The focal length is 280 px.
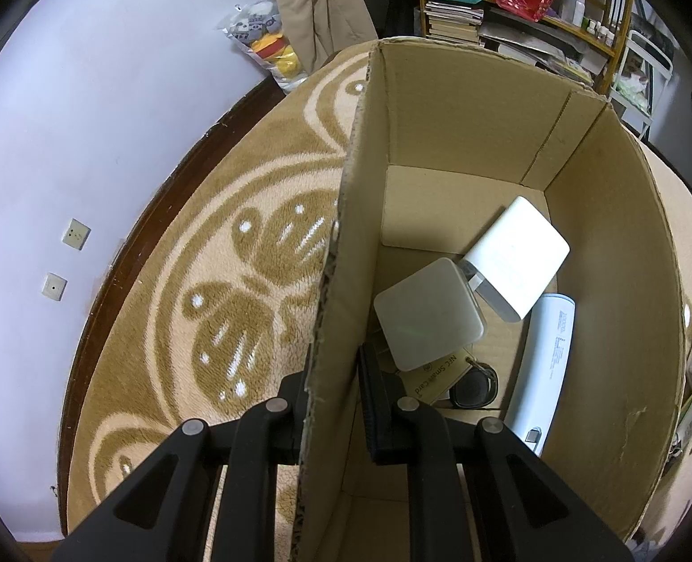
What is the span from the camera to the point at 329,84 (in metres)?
0.29

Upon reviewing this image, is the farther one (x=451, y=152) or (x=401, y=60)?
(x=451, y=152)

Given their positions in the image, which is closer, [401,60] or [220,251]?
[401,60]

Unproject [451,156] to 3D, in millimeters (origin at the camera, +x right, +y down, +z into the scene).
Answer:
(74, -87, 169)

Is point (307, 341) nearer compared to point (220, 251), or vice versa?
point (307, 341)

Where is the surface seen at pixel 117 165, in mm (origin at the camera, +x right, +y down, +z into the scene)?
(-741, -379, 602)

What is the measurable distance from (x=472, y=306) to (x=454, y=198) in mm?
88

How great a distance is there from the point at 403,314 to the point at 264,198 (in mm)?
166

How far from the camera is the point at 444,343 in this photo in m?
0.13

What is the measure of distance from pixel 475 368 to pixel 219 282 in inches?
7.89

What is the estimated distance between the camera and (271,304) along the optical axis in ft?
0.64

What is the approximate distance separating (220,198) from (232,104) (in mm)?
933

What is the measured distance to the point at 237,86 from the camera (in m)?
0.82

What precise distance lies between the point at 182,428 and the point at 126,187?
100.2cm

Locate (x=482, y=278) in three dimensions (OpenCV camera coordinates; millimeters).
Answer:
(76, -1, 141)

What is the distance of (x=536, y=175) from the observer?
0.518 feet

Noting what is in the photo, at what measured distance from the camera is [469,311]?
0.13 metres

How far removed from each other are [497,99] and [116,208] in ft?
3.45

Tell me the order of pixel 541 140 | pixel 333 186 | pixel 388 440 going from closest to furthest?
pixel 388 440 → pixel 541 140 → pixel 333 186

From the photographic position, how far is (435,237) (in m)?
0.18

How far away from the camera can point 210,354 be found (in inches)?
7.58

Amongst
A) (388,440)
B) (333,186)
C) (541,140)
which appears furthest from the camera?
(333,186)

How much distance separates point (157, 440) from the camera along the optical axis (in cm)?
17.5
